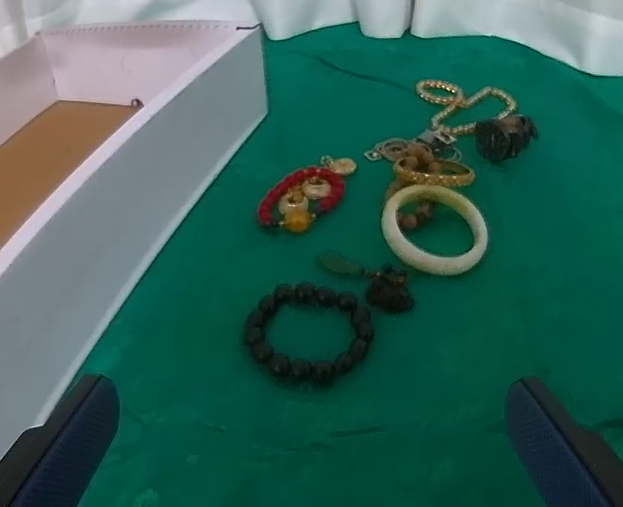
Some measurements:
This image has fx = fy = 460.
<question>Which is farther away in this picture, the white box located at x=133, y=200 or the spot at x=353, y=91?</question>
<answer>The spot at x=353, y=91</answer>
<question>In three-dimensional space, how far apart are the white box located at x=133, y=200 and the spot at x=353, y=91?</question>
<answer>30.0 cm</answer>
<question>the depth at the spot at x=28, y=365?</question>
<answer>21.8 cm</answer>
<question>What is the true 3D distance from the spot at x=28, y=365 to the spot at x=105, y=502?</question>
<answer>8.6 cm</answer>
